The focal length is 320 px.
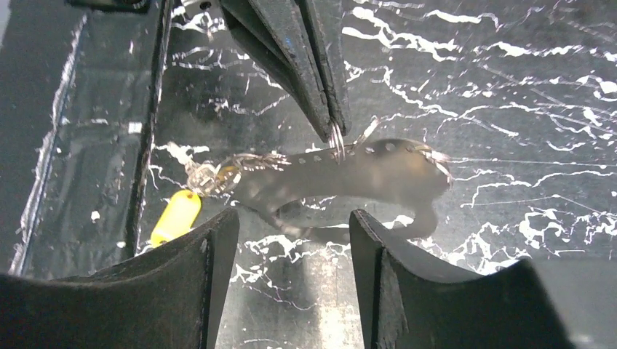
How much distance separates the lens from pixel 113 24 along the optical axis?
28.1 centimetres

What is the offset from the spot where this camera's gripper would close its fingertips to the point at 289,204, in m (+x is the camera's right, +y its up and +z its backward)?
(-0.008, -0.004, -0.101)

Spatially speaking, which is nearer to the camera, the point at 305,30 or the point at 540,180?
the point at 305,30

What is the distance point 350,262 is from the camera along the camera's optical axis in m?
0.242

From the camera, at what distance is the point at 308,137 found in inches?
10.59

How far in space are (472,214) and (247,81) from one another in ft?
0.741

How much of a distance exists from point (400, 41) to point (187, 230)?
26.4cm

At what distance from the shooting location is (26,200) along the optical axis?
0.739 ft

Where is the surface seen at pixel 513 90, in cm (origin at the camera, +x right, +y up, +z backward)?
(20.5, 8.7, -31.3)

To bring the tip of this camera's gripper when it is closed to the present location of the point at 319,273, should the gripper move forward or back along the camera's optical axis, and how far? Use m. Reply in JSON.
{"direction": "forward", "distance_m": 0.087}

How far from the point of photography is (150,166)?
24.6 centimetres

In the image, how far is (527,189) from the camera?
28.1 centimetres

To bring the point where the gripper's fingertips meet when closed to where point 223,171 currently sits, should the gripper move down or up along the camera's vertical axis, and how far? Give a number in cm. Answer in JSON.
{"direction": "up", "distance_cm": 2.3}

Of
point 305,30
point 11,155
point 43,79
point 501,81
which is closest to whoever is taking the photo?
point 305,30

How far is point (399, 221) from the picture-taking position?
10.10 inches

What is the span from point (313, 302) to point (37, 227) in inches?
8.08

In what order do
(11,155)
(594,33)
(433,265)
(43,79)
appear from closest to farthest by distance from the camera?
(433,265), (11,155), (43,79), (594,33)

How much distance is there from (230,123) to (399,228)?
0.164 metres

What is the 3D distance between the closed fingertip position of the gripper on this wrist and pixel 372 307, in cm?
5.6

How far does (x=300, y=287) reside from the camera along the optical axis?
0.232 m

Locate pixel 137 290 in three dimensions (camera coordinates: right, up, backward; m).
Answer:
(-0.035, -0.023, -0.064)

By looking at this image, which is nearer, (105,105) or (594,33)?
(105,105)

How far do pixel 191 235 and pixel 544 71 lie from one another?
0.383 meters

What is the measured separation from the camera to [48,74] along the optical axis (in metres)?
0.256

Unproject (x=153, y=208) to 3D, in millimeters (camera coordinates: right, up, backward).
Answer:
(-117, -23, -236)

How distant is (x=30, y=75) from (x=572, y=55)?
1.706ft

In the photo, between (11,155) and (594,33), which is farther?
(594,33)
